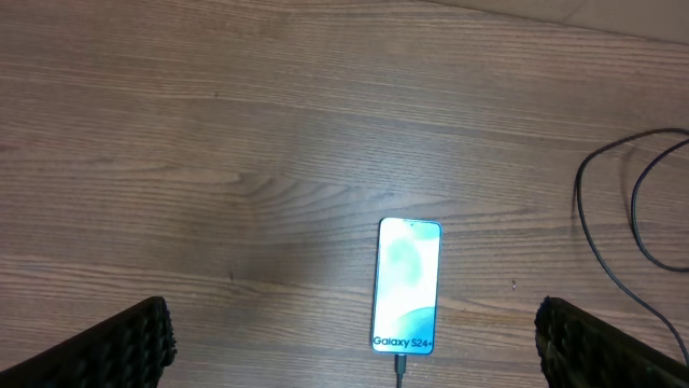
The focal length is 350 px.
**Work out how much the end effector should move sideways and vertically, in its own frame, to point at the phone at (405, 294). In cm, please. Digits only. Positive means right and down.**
+7.1, +21.8

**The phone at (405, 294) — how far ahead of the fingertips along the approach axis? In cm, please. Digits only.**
25.1

